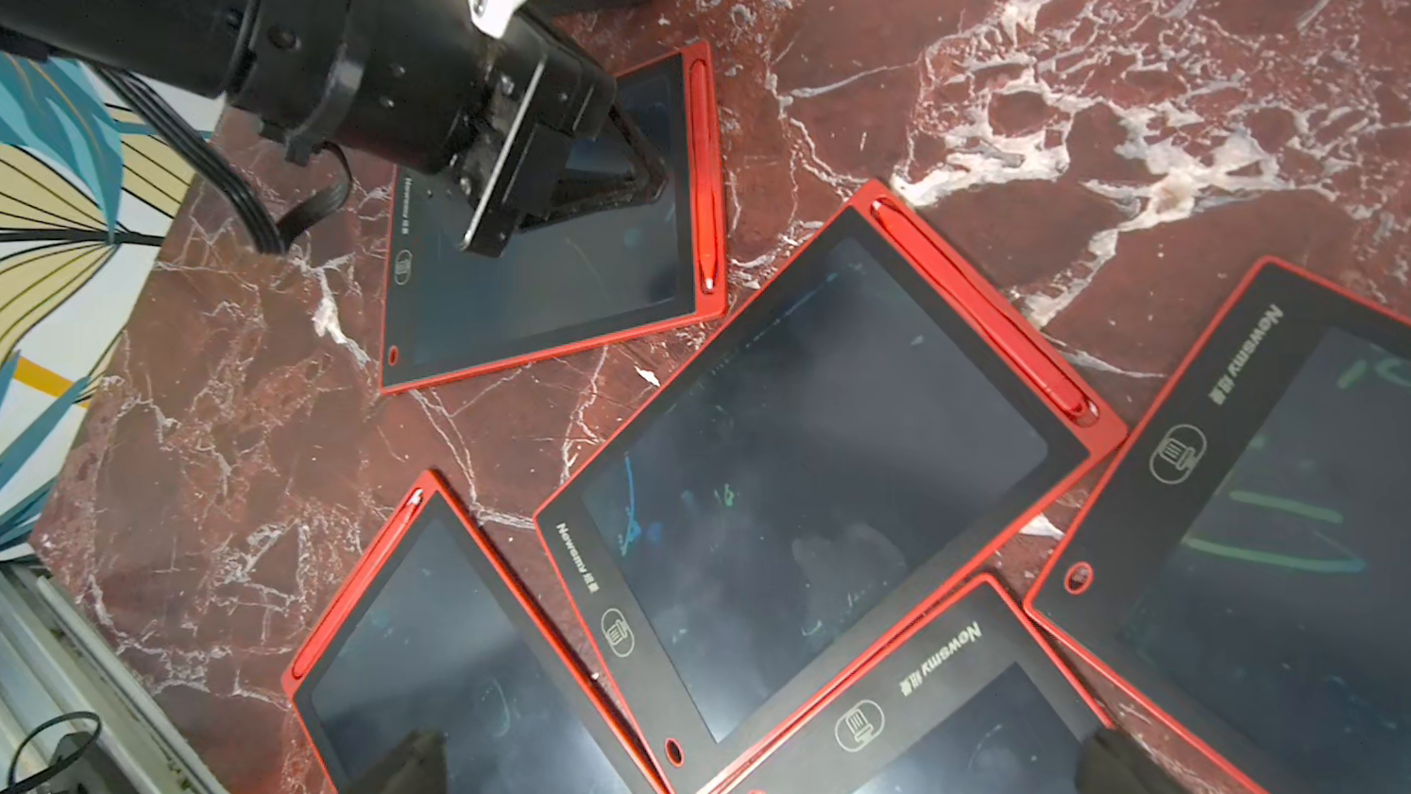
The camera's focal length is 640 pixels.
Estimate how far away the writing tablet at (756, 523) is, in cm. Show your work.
Real span ≈ 22.4 cm
Edges: (602, 660), (1005, 303)
Apparent span = √((1005 − 602)² + (660 − 303)²) = 538 px
Depth = focal length × real span / apparent span = 640 × 22.4 / 538 = 26.6 cm
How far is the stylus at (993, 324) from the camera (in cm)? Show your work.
Real span ≈ 12.3 cm
Edges: (872, 202), (1091, 423)
Apparent span = √((1091 − 872)² + (423 − 202)²) = 311 px
Depth = focal length × real span / apparent span = 640 × 12.3 / 311 = 25.3 cm
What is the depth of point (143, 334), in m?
0.49
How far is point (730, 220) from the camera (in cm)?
31.1
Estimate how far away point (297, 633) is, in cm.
36.4
